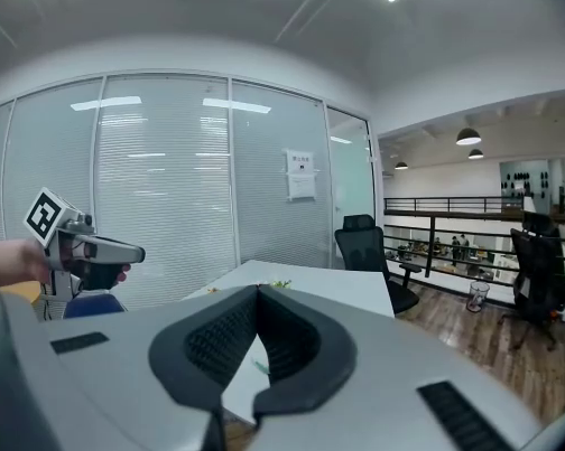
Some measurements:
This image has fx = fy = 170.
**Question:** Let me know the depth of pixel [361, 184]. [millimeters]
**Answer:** 2143 mm

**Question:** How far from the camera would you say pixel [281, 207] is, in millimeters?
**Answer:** 1540 mm

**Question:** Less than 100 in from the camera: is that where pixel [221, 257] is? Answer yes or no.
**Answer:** yes

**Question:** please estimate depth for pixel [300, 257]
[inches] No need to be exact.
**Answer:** 68 in

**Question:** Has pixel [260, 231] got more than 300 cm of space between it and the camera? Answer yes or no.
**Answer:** no

